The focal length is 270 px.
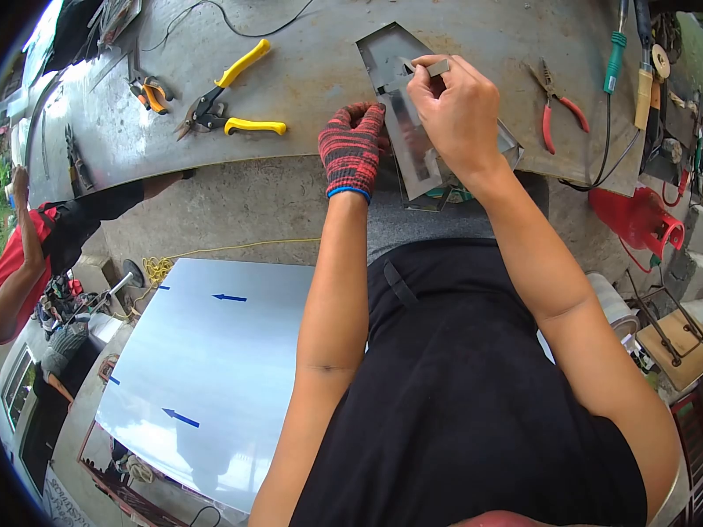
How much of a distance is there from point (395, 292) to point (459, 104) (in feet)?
1.050

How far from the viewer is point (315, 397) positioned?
0.905 ft

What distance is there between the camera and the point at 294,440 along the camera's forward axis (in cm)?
23.0

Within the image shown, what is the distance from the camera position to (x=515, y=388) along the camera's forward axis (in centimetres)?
19.0

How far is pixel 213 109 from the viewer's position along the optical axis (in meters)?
0.364

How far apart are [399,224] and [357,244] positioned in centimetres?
20.2

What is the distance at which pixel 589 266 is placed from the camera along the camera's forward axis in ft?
3.960

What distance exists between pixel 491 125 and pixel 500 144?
17.4 cm

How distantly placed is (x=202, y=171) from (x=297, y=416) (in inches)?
55.28

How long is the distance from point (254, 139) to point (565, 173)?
1.741ft

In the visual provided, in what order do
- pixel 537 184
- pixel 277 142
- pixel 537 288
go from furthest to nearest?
pixel 537 184
pixel 277 142
pixel 537 288

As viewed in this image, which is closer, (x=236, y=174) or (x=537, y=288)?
(x=537, y=288)

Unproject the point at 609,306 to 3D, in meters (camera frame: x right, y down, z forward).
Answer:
(1.568, 0.276, 1.066)

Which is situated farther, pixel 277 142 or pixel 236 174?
pixel 236 174

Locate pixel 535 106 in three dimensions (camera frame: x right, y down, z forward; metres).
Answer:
(0.275, -0.243, 0.288)

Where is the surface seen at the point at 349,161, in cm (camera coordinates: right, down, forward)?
(-0.4, -11.6, 29.3)

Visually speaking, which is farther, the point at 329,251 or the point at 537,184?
the point at 537,184

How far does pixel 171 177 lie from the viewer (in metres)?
1.116

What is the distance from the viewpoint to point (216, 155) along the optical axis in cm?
41.2

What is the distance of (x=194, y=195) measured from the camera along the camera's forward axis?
1326mm

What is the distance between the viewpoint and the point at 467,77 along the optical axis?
0.582 ft

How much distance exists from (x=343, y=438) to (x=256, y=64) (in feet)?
1.651

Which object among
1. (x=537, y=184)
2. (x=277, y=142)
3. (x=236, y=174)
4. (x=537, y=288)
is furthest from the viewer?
(x=236, y=174)
